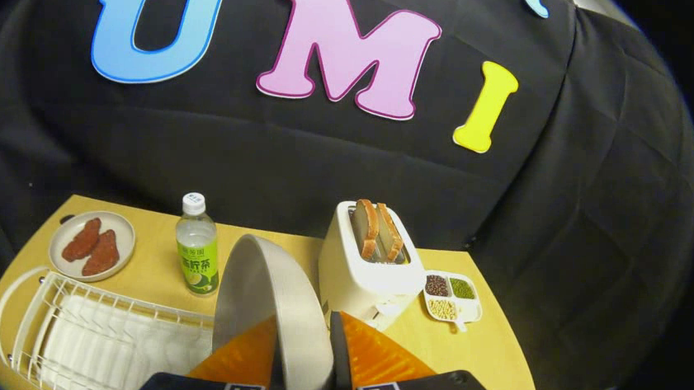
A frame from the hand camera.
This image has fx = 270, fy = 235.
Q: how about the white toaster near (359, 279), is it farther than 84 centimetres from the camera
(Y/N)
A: N
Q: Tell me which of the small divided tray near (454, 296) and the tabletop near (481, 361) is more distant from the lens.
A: the small divided tray
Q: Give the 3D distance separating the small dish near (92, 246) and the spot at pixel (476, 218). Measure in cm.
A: about 108 centimetres
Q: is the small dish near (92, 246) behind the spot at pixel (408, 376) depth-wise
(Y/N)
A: Y
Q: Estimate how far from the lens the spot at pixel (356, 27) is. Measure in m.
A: about 0.43 metres
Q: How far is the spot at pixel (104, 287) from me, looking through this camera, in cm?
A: about 28 centimetres
